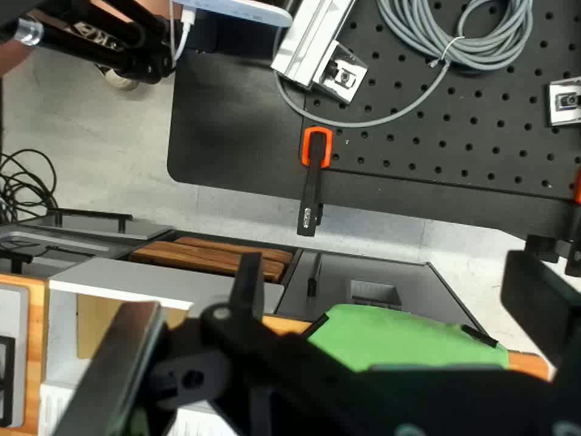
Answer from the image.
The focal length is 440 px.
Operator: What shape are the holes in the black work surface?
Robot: Small and round
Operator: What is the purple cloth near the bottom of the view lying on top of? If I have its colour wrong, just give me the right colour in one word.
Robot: Green
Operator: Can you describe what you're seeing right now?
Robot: I'm looking down at a black perforated work surface with a coiled grey cable, metal fixtures and a black and orange clamp, with cabinets, wooden pieces and a bright cloth below it and my gripper in the foreground.
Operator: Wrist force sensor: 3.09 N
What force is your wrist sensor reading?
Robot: My wrist force sensor reads 3.09 N.
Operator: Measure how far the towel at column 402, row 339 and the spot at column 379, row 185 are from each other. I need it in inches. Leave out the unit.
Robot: 9.8
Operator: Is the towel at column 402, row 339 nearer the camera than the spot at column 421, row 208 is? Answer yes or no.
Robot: No.
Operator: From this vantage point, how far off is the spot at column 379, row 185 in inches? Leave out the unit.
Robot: 17.8
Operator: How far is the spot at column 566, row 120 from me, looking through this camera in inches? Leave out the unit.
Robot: 15.9
